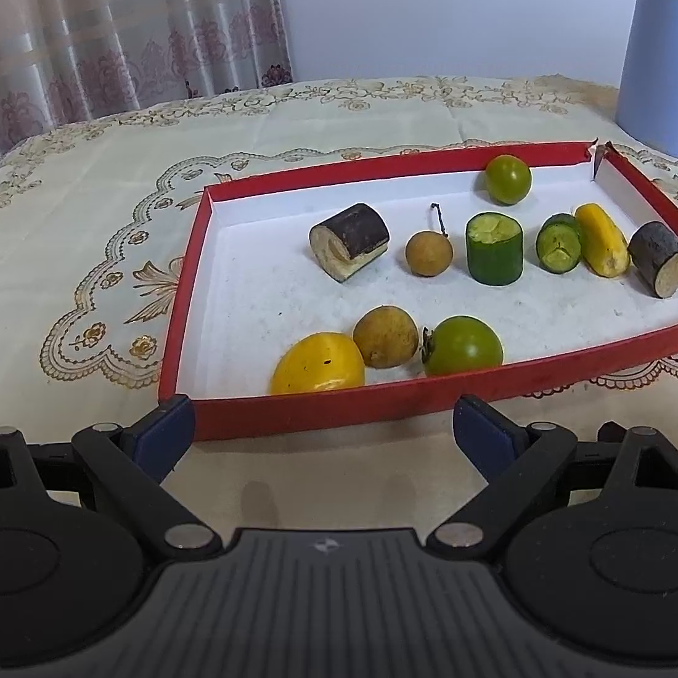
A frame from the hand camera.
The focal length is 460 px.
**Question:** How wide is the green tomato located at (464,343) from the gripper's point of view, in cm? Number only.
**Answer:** 2.4

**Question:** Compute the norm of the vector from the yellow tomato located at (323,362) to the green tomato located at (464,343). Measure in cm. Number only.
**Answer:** 6.1

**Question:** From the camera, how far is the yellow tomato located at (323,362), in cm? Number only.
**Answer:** 19.9

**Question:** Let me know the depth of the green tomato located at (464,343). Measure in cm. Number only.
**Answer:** 19.1

